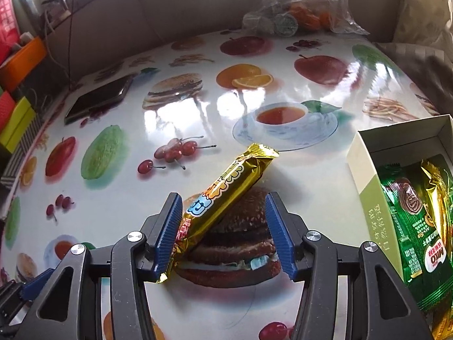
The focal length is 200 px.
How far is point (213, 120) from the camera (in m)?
0.226
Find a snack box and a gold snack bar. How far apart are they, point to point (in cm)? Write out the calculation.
Snack box: pixel (373, 184), depth ≈ 10.8 cm
Gold snack bar: pixel (222, 193), depth ≈ 14.3 cm
Difference across the image ≈ 10.4 cm
Depth difference = 14.3 - 10.8 = 3.5 cm
Distance = sqrt(difference across the image^2 + depth difference^2) = sqrt(10.4^2 + 3.5^2) = 11.0 cm
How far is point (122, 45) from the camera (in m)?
0.448
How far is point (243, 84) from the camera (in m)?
0.256
